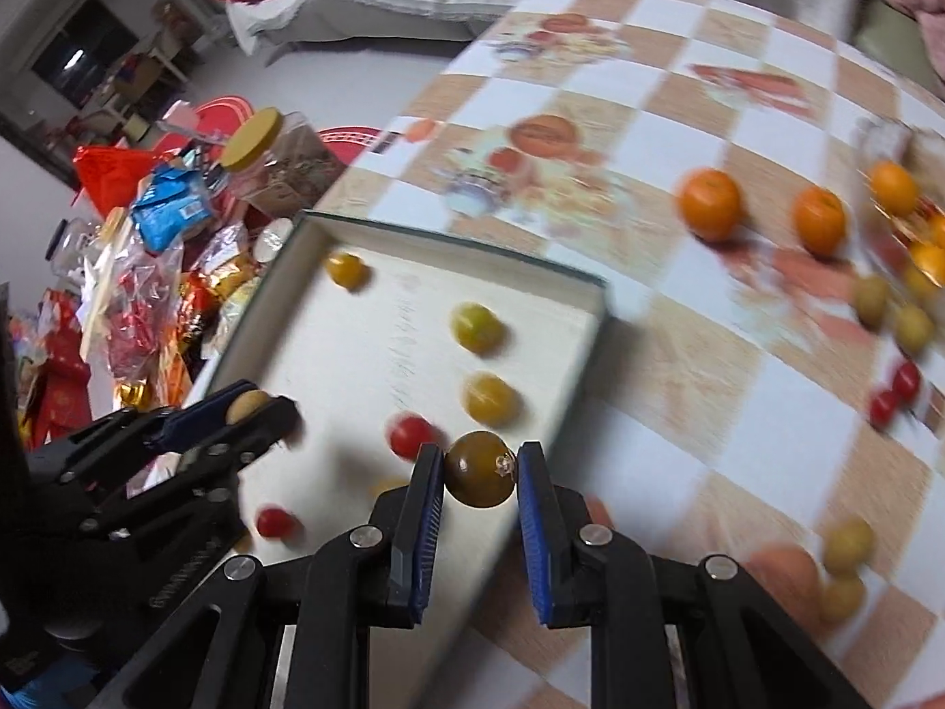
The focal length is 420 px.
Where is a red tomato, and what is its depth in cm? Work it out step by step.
Position in the image: (410, 432)
Edges: (392, 450), (426, 421)
Apparent span = √((426 − 392)² + (450 − 421)²) = 45 px
Actual span ≈ 2.2 cm
Depth = focal length × actual span ÷ apparent span = 420 × 2.2 ÷ 45 = 20.5 cm
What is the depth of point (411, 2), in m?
0.89
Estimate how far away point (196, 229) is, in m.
0.54
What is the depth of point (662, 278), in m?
0.20
